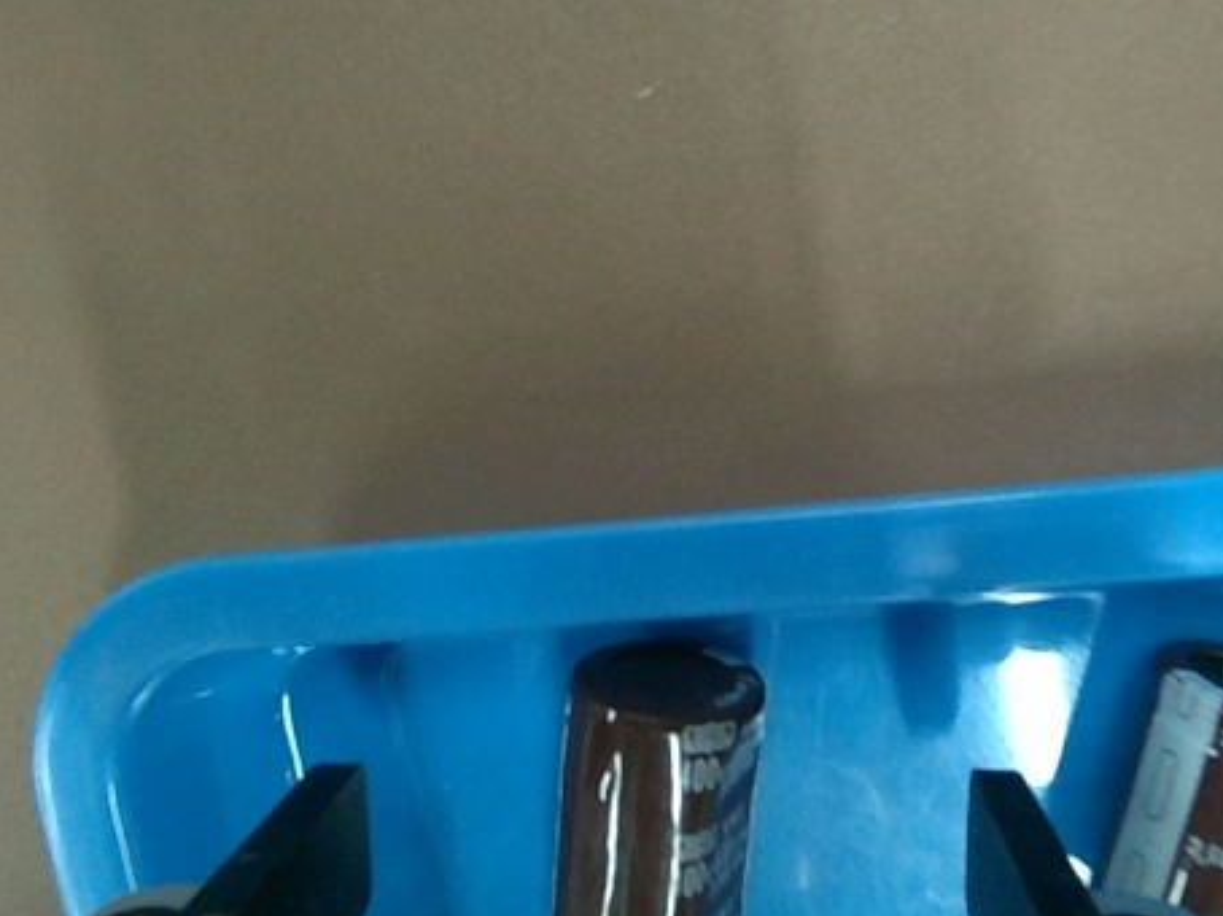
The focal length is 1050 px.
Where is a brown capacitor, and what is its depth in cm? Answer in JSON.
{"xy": [658, 868], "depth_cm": 14.5}
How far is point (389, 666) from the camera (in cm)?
17.6
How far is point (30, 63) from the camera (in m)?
0.164
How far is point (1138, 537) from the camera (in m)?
0.128
